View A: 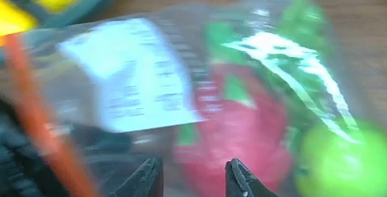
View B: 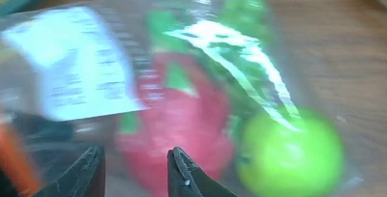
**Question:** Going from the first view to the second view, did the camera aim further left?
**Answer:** no

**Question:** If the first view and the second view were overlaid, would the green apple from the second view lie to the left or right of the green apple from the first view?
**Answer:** left

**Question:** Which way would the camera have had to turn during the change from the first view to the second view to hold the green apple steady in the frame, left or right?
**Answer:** left

